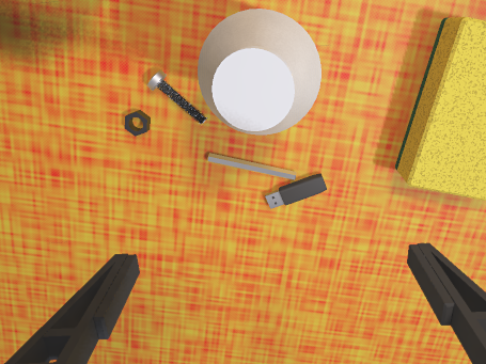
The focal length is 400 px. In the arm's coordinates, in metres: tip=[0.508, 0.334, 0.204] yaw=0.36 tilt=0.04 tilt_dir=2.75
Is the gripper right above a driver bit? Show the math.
Driver bit: at (251, 167)
Going straight down, the gripper lands at: (278, 105)
Error right in the picture ≈ -0.021 m
Error up in the picture ≈ -0.045 m
Picture right, in the arm's axes = (cos(yaw), sin(yaw)) = (cos(0.36), sin(0.36)) = (0.936, 0.352)
Picture up, in the arm's axes = (-sin(yaw), cos(yaw)) = (-0.352, 0.936)
Move = error right · picture right + error up · picture up = -0.021 · (0.936, 0.352) + (-0.045) · (-0.352, 0.936) = (-0.004, -0.050) m
New position = tip + move = (0.508, 0.334) + (-0.004, -0.050) = (0.504, 0.284) m
Length of the move = √((-0.004)² + (-0.050)²) = 0.050 m
Lined up (within 0.02 m)? 0.050 ≥ 0.02, so no
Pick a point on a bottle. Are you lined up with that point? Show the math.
Bottle: at (259, 73)
Going straight down, the gripper lands at: (278, 105)
Error right in the picture ≈ -0.005 m
Error up in the picture ≈ 0.041 m
Picture right, in the arm's axes = (cos(yaw), sin(yaw)) = (cos(0.36), sin(0.36)) = (0.936, 0.352)
Picture up, in the arm's axes = (-sin(yaw), cos(yaw)) = (-0.352, 0.936)
Move = error right · picture right + error up · picture up = -0.005 · (0.936, 0.352) + 0.041 · (-0.352, 0.936) = (-0.019, 0.037) m
New position = tip + move = (0.508, 0.334) + (-0.019, 0.037) = (0.489, 0.371) m
Length of the move = √((-0.019)² + 0.037²) = 0.042 m
Lined up (within 0.02 m)? 0.042 ≥ 0.02, so no
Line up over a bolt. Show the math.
Bolt: at (174, 95)
Going straight down, the gripper lands at: (278, 105)
Error right in the picture ≈ -0.073 m
Error up in the picture ≈ 0.010 m
Picture right, in the arm's axes = (cos(yaw), sin(yaw)) = (cos(0.36), sin(0.36)) = (0.936, 0.352)
Picture up, in the arm's axes = (-sin(yaw), cos(yaw)) = (-0.352, 0.936)
Move = error right · picture right + error up · picture up = -0.073 · (0.936, 0.352) + 0.010 · (-0.352, 0.936) = (-0.072, -0.016) m
New position = tip + move = (0.508, 0.334) + (-0.072, -0.016) = (0.436, 0.318) m
Length of the move = √((-0.072)² + (-0.016)²) = 0.074 m
Lined up before the move (within 0.02 m)? 0.074 ≥ 0.02, so no
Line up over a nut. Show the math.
Nut: at (131, 125)
Going straight down, the gripper lands at: (278, 105)
Error right in the picture ≈ -0.109 m
Error up in the picture ≈ -0.011 m
Picture right, in the arm's axes = (cos(yaw), sin(yaw)) = (cos(0.36), sin(0.36)) = (0.936, 0.352)
Picture up, in the arm's axes = (-sin(yaw), cos(yaw)) = (-0.352, 0.936)
Move = error right · picture right + error up · picture up = -0.109 · (0.936, 0.352) + (-0.011) · (-0.352, 0.936) = (-0.098, -0.049) m
New position = tip + move = (0.508, 0.334) + (-0.098, -0.049) = (0.410, 0.285) m
Length of the move = √((-0.098)² + (-0.049)²) = 0.110 m
Lined up before the move (within 0.02 m)? 0.110 ≥ 0.02, so no
